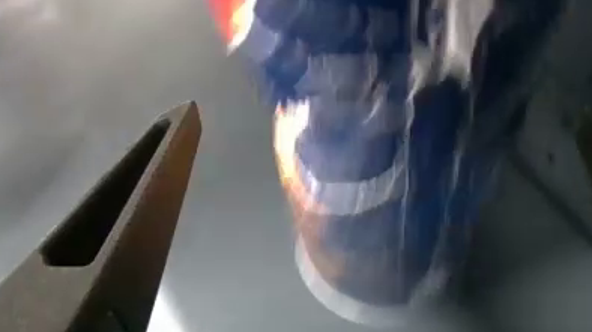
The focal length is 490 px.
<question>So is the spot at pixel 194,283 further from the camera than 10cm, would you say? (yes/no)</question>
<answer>Yes</answer>
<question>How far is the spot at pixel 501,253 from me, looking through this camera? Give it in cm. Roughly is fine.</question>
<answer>18cm</answer>
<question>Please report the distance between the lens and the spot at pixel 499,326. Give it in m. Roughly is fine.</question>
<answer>0.17m</answer>
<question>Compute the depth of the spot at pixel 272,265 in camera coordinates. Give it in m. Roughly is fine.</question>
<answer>0.20m</answer>
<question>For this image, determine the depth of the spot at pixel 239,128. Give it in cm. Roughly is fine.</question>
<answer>23cm</answer>
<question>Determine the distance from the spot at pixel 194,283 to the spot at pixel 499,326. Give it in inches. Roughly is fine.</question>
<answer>5in</answer>
